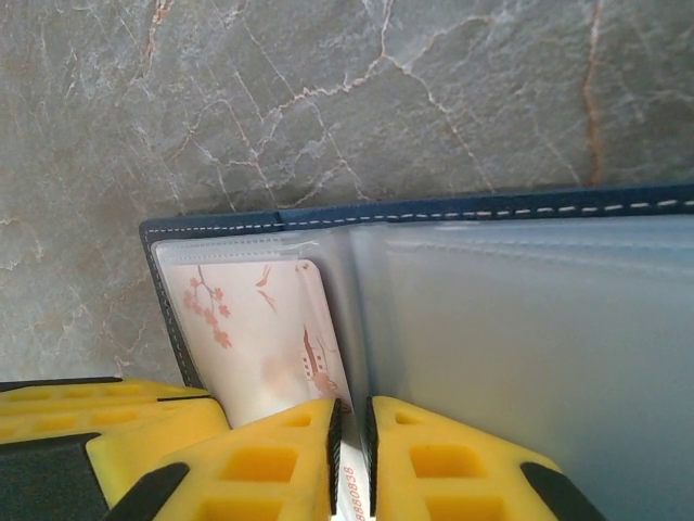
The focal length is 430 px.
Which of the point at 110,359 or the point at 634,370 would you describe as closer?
the point at 634,370

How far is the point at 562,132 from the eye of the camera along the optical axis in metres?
0.06

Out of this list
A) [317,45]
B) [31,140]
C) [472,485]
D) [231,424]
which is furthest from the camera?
[31,140]

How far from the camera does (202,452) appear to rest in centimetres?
6.7

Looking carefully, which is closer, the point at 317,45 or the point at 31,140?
the point at 317,45

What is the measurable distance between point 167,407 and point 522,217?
0.324ft

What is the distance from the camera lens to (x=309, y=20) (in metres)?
0.08

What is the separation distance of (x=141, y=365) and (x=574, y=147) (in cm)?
16.3

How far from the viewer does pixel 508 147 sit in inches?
2.72

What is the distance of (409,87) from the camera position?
0.249ft

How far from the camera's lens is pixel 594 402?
0.07m

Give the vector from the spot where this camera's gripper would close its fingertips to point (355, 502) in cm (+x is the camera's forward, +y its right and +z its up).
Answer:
(0.4, 0.0, -2.1)

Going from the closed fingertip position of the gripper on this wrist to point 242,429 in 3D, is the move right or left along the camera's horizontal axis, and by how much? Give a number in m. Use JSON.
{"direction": "left", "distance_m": 0.020}

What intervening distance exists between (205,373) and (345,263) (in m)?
0.06

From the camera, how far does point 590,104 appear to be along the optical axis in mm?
61

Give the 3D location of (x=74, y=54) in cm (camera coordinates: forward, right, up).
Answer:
(13.4, -8.8, 6.4)

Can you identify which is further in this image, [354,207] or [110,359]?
[110,359]

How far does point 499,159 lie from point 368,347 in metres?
0.04

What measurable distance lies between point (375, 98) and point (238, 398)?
83 millimetres

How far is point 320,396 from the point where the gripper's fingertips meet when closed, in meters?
0.008

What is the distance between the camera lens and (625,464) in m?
0.07

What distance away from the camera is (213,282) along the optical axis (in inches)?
4.09

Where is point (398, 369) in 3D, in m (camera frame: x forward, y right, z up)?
(0.086, 0.010, -0.023)

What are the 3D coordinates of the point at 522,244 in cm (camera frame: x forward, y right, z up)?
(6.7, 2.7, 0.2)

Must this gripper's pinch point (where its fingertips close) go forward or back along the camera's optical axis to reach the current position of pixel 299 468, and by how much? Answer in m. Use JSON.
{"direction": "back", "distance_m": 0.031}

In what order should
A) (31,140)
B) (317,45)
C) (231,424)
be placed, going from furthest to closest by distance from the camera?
(31,140)
(231,424)
(317,45)

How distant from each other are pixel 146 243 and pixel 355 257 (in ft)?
0.25
